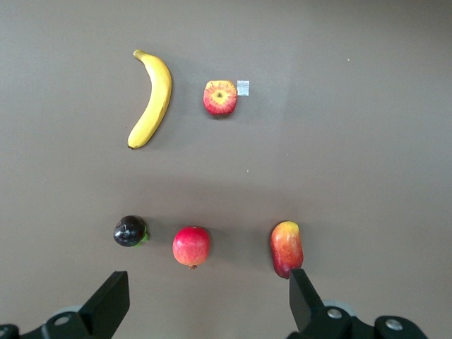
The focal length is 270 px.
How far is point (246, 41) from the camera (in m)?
0.529
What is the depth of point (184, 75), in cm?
54.2
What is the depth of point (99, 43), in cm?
53.3
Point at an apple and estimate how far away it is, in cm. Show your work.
Position in the image: (220, 92)
Edges: (220, 80), (220, 114)
Size in the image = 114 - 80 = 34 px
Physical size ≈ 6.1 cm
Distance from the camera = focal length · physical size / size in the image = 270 · 6.1 / 34 = 48.4 cm
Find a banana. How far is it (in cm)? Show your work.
Position in the image: (145, 128)
Edges: (147, 141), (153, 55)
Size in the image = √((153 - 147)² + (141 - 55)²) = 86 px
Physical size ≈ 16.4 cm
Distance from the camera = focal length · physical size / size in the image = 270 · 16.4 / 86 = 51.5 cm
